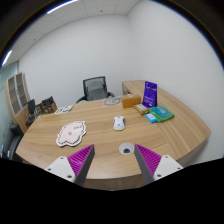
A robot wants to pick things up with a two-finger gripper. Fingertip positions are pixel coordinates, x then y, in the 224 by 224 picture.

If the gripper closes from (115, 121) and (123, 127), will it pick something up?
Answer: No

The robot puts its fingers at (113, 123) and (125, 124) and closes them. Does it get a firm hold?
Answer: Yes

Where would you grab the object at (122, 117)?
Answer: [[112, 124], [125, 123]]

